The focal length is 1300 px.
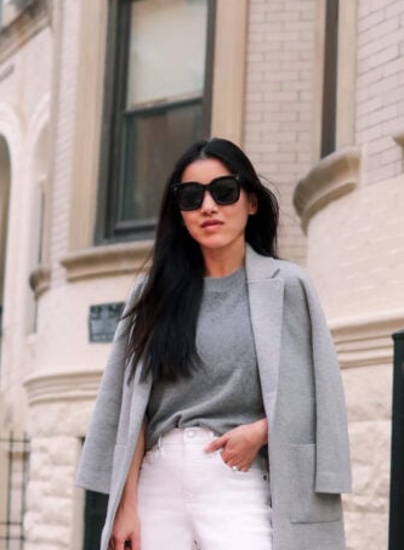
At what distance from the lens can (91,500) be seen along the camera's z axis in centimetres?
1072

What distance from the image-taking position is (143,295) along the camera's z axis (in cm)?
368

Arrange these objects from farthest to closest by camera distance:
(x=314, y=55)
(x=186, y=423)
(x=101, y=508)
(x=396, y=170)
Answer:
(x=101, y=508), (x=314, y=55), (x=396, y=170), (x=186, y=423)

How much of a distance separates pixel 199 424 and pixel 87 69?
7.95m

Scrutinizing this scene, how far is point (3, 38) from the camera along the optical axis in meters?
15.0

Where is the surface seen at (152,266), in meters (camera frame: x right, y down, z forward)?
(-0.14, -0.02, 3.69)

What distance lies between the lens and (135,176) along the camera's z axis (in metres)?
10.9

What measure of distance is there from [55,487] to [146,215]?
244 centimetres

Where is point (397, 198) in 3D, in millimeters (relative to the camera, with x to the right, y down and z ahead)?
(1042, -406, 7016)

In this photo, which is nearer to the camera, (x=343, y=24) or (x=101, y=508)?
(x=343, y=24)

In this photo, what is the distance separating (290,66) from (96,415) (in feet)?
21.1

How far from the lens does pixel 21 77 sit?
14.5m

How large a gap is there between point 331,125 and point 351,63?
112 cm

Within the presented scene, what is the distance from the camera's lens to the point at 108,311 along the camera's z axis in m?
10.6

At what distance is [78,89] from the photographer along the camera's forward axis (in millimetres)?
11148

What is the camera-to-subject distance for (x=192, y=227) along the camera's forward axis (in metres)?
3.62

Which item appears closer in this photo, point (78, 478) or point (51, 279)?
point (78, 478)

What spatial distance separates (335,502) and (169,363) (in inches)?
23.1

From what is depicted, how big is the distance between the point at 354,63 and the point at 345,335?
1569 mm

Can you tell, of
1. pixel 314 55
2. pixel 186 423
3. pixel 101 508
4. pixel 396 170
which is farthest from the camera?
pixel 101 508

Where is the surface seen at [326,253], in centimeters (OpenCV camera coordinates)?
(73, -13, 767)

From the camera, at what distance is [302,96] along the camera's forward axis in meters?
9.74
